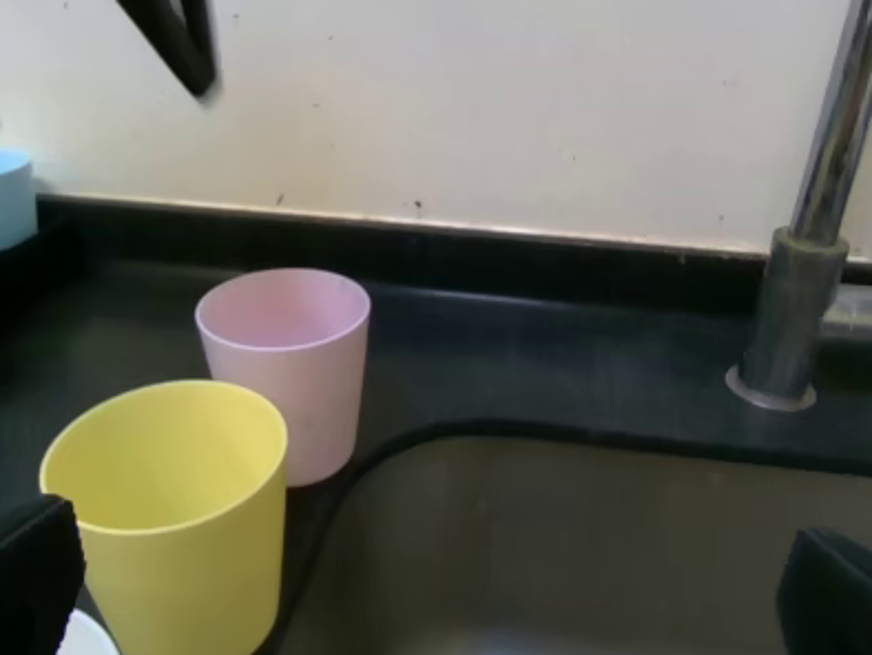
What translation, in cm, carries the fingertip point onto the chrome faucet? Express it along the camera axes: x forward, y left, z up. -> (27.1, -19.4, 2.9)
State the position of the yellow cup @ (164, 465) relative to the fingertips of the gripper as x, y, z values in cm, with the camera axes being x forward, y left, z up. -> (17.1, 9.9, -2.8)
